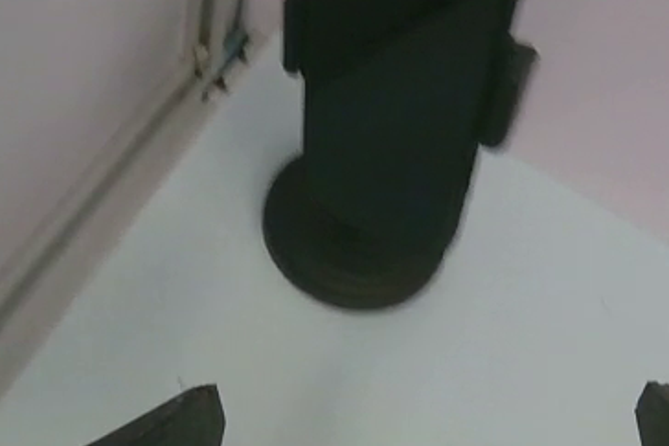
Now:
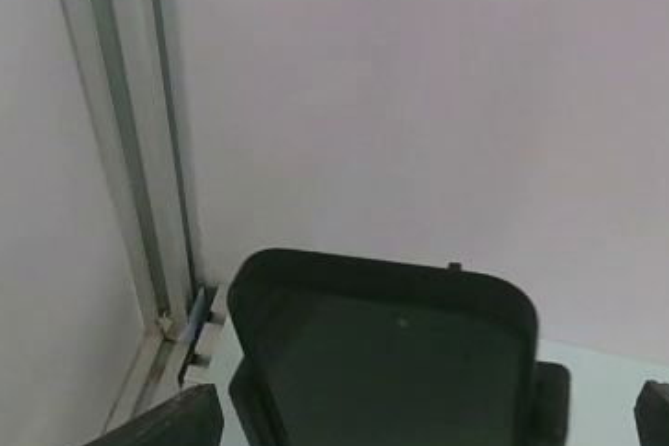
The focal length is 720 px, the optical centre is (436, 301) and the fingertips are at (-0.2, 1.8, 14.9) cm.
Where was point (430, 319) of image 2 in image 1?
out of view
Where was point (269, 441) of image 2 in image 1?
[297, 53]
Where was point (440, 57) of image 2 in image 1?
out of view
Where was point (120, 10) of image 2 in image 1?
out of view
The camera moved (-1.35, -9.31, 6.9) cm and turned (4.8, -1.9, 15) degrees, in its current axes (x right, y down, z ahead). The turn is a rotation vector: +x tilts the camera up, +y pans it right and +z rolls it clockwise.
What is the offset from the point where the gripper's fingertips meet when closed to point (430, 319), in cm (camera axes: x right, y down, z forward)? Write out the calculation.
Same point in image 1: out of view, so can't triangulate
Depth ~ 15.6 cm
Right of the camera = (x - centre x) * depth / focal length = (430 - 436) * 15.6 / 720 = -0.1 cm
Down from the camera = (y - centre y) * depth / focal length = (319 - 301) * 15.6 / 720 = 0.4 cm
From the fingertips = (right, down, depth) - fingertips = (-0.1, 0.4, 15.6) - (-0.2, 1.8, 14.9) = (0.1, -1.4, 0.7) cm
Between the fingers? maybe
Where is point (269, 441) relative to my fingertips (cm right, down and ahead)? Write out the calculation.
Same point in image 1: (297, 53)
Lens distortion: small
With the camera's turn undone = (297, 53) rotated by (-4.8, 1.9, -15) degrees = (274, 159)
Parallax in y = 159 - 441 = -282 px
Pixels from centre = 159 - 301 = -142 px
Depth = (focal length * move down - pixels from centre * move ahead) / parallax = (720 * (-9.31) - (-142) * 6.9) / (-282) = (-6703.2 - (-979.8)) / (-282) = -5723.4 / (-282) = 20.3 cm
Right of the camera = (x - centre x) * depth / focal length = (269 - 436) * 20.3 / 720 = -4.7 cm
Down from the camera = (y - centre y) * depth / focal length = (441 - 301) * 20.3 / 720 = 3.9 cm
From the fingertips = (right, down, depth) - fingertips = (-4.7, 3.9, 20.3) - (-0.2, 1.8, 14.9) = (-4.5, 2.1, 5.4) cm
Between the fingers? no
